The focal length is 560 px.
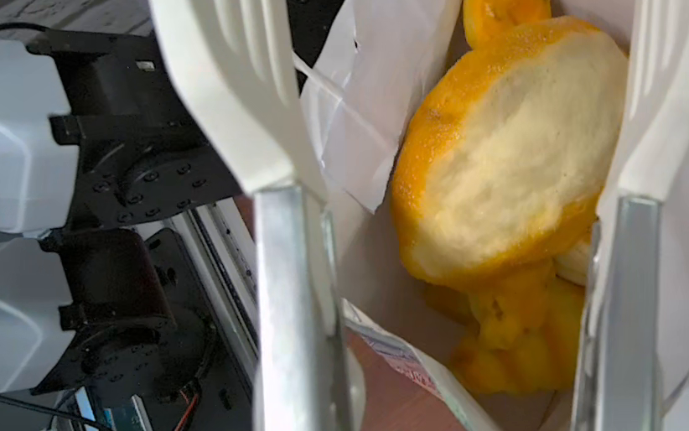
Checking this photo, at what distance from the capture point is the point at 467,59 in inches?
9.18

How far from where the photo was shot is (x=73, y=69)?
280 mm

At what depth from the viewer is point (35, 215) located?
10.70 inches

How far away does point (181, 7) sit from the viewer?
0.081 m

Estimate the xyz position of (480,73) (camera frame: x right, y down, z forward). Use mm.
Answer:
(55, -54, 219)

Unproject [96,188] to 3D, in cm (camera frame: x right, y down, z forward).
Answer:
(-10.1, -1.3, 27.6)

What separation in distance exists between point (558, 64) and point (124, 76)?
18.9 centimetres

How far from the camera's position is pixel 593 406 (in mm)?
70

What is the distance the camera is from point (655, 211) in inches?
2.79

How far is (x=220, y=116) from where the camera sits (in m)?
0.082

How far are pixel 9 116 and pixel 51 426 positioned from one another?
0.318 metres

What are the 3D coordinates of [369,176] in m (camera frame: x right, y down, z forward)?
(0.012, -0.016, 0.242)

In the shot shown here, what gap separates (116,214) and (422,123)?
0.149 m

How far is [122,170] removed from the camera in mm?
276

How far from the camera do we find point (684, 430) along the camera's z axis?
1.143 feet
